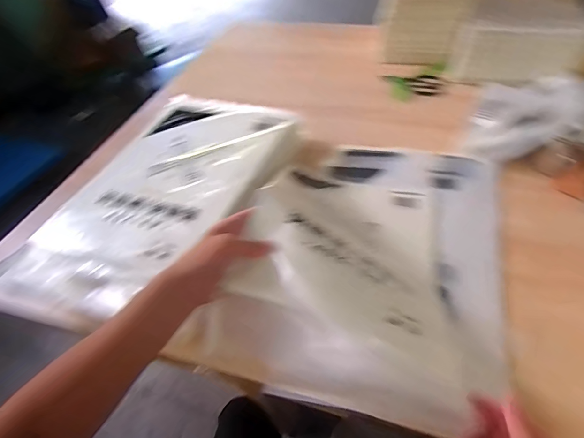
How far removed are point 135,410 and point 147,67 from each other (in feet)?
6.25

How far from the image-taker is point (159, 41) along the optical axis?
242.1 cm

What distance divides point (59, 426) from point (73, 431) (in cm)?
1.6

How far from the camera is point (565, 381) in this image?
0.45 metres

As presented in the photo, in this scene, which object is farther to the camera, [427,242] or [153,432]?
[153,432]

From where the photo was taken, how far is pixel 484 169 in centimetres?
69.0

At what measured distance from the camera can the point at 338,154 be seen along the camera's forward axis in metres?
0.77

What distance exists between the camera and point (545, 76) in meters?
0.82

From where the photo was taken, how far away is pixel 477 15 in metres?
0.89

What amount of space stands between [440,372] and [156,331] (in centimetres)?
32.9

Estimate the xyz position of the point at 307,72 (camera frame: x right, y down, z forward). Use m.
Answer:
(0.049, -0.446, 1.118)

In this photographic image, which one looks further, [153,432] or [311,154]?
[153,432]

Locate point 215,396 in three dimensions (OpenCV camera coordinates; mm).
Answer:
(-257, 602, 1273)

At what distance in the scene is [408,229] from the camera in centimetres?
62.9

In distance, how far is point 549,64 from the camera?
0.80m

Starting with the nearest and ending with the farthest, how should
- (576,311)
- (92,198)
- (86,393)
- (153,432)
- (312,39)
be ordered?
(86,393) < (576,311) < (92,198) < (312,39) < (153,432)

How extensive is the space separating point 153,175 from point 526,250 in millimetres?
670

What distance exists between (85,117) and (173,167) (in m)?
1.94

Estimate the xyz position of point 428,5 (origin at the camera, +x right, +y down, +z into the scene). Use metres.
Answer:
(0.348, -0.544, 0.911)

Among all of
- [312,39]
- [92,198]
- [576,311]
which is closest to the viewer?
[576,311]

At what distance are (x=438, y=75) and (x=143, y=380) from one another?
4.475 feet

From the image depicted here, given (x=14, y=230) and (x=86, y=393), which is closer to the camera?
(x=86, y=393)

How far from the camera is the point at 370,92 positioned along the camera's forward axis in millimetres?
920
